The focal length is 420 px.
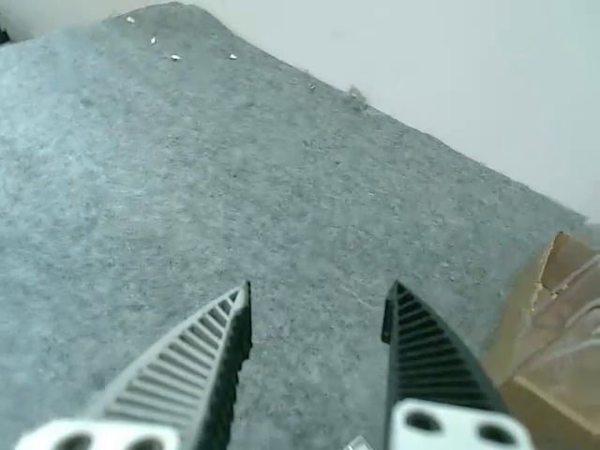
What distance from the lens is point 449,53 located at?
0.414 metres

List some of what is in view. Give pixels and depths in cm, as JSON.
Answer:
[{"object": "box", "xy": [553, 320], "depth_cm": 30.8}]

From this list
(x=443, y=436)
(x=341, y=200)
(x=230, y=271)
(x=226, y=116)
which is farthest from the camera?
(x=226, y=116)

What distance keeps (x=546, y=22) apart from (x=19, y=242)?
43.6cm

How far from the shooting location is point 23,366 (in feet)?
0.714

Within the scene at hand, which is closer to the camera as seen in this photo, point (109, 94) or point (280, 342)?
point (280, 342)

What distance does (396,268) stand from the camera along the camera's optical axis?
311 mm

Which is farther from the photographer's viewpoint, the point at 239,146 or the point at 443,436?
the point at 239,146

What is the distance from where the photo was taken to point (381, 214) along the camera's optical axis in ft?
1.138

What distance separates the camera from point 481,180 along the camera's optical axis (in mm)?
408

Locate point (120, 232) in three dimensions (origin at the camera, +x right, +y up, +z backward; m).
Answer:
(-0.119, -0.003, -0.284)

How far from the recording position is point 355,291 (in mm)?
291

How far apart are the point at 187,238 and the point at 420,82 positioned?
29.9cm

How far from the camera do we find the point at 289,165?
36.5 cm

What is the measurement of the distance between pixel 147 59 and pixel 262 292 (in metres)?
0.288

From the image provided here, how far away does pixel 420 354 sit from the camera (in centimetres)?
9.4

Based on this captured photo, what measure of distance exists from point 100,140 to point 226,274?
0.522ft

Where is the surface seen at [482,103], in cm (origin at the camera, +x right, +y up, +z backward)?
(18.3, 12.4, -42.2)
